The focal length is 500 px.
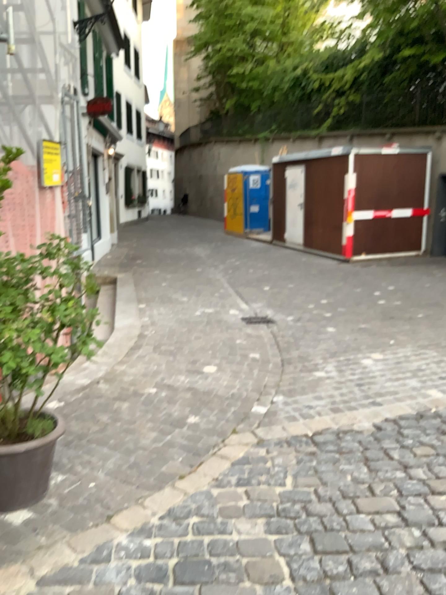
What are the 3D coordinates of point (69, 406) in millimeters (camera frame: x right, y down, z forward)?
(-1116, 803, 3631)

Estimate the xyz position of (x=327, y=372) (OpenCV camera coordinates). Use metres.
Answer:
(0.92, 0.68, 4.45)

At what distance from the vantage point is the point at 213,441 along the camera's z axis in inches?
126

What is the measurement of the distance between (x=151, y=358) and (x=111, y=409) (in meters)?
1.12

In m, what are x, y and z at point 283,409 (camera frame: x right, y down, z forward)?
(0.44, 0.83, 3.69)

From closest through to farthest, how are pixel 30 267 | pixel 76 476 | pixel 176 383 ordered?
pixel 30 267
pixel 76 476
pixel 176 383

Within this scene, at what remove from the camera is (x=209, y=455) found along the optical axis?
3.02 metres

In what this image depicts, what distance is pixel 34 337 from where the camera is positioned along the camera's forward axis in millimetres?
2152

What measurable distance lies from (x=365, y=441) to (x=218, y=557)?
1.42 meters

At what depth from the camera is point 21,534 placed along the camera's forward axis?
7.34 ft

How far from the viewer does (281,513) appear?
2.46m

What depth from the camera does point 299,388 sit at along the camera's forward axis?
161 inches

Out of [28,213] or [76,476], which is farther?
[28,213]

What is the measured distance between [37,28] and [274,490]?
14.1ft

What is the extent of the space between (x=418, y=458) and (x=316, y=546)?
3.54 feet

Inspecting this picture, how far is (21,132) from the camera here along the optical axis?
412 centimetres

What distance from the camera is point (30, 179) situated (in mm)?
4375

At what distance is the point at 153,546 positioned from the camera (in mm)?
2195

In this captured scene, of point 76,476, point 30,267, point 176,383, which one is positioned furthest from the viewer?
point 176,383

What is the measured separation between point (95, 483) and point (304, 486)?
1.12 m

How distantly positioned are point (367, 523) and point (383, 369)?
2264 millimetres
